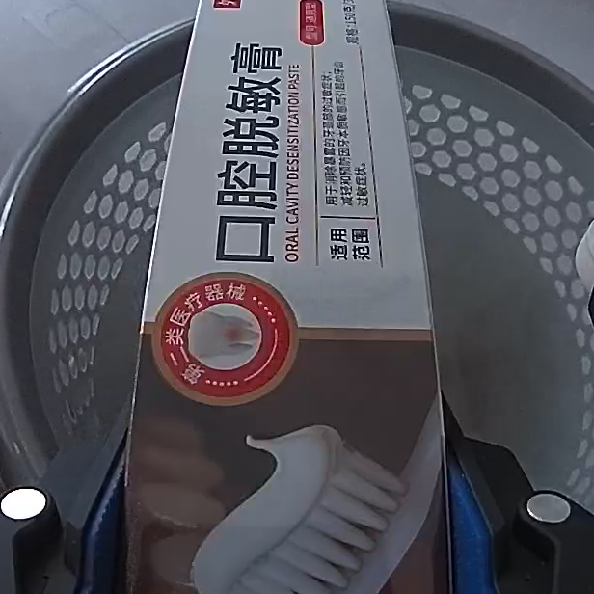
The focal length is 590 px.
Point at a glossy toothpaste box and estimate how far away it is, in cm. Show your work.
Location: (287, 293)
Opposite edges: (130, 419), (440, 428)
Apparent size = √((440 - 130)² + (428 - 419)²) = 310 px
True size ≈ 5.0 cm
Distance = focal length · true size / apparent size = 590 · 5.0 / 310 = 9.5 cm
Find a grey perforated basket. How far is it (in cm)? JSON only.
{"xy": [528, 197], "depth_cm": 26.4}
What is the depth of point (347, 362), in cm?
9.7
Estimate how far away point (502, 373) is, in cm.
27.7
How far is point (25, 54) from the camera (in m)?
1.259
